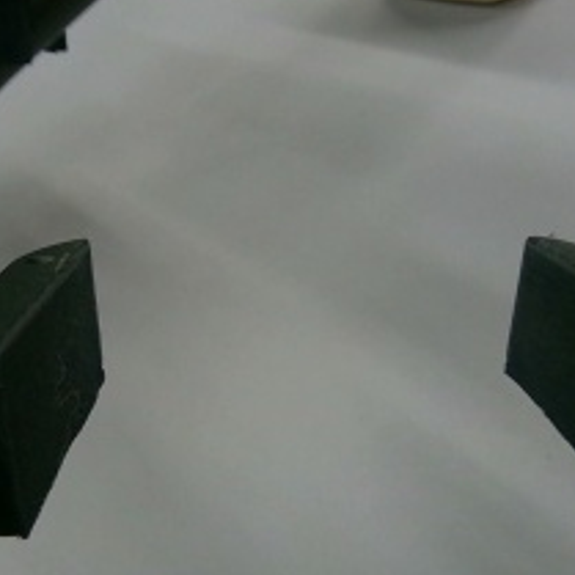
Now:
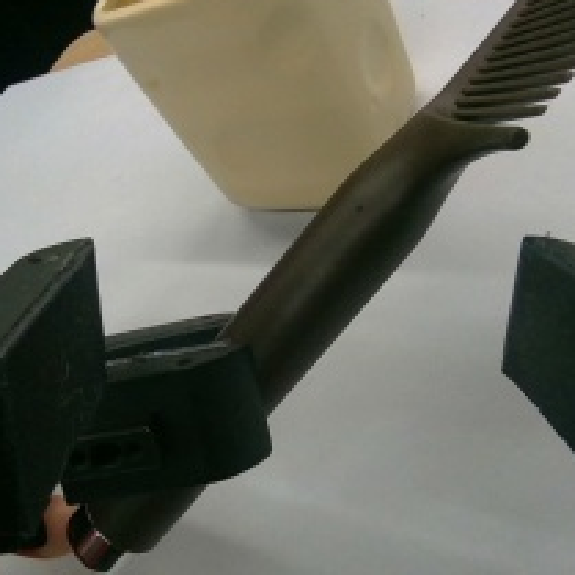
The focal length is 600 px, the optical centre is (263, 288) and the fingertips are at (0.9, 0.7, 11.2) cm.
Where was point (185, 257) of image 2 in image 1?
[311, 27]
